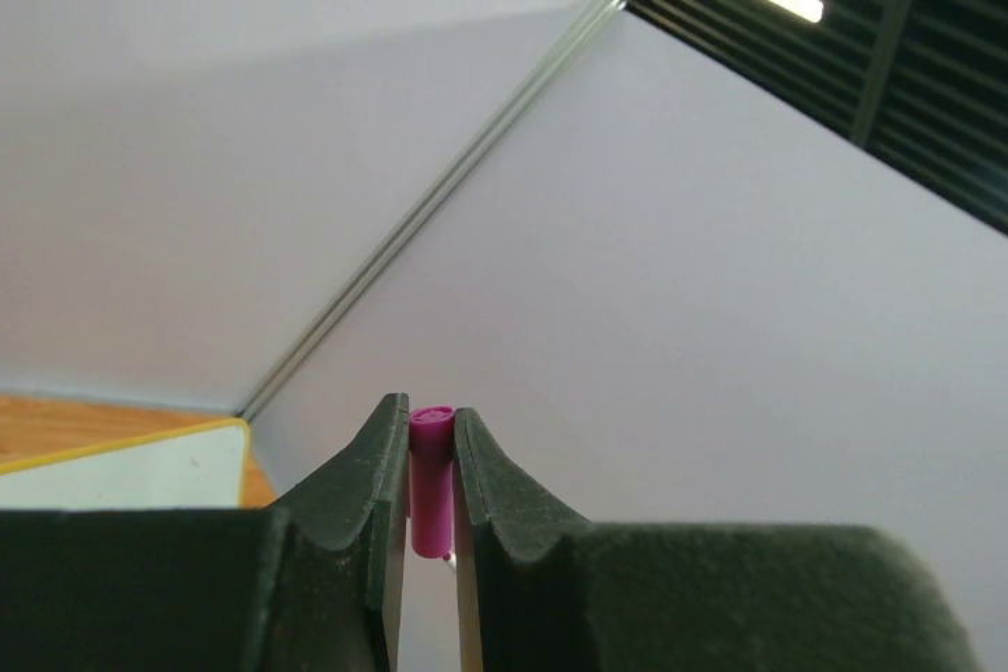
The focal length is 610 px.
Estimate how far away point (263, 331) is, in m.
1.00
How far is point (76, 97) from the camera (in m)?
0.59
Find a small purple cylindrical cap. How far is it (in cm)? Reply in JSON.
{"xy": [430, 420], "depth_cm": 14.4}
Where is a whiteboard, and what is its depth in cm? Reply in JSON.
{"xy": [174, 469], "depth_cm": 50.7}
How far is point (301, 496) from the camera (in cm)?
8.8
